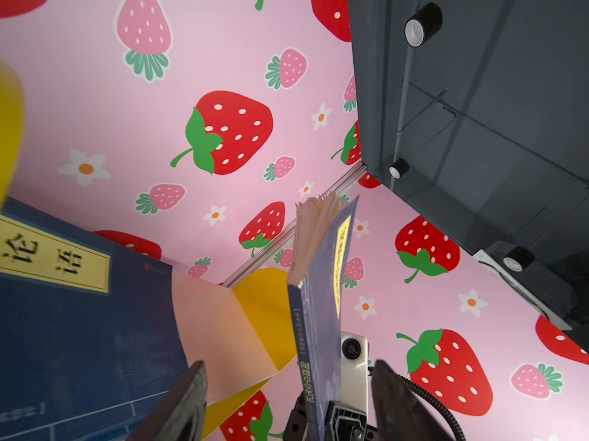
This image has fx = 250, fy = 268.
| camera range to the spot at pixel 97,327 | 16.8 cm |
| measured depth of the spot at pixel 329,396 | 18.9 cm |
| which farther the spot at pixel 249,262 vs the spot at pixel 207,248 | the spot at pixel 249,262 |
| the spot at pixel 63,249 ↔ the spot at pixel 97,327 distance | 5.6 cm |
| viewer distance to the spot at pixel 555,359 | 55.1 cm |
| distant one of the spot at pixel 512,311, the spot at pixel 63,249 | the spot at pixel 512,311 |
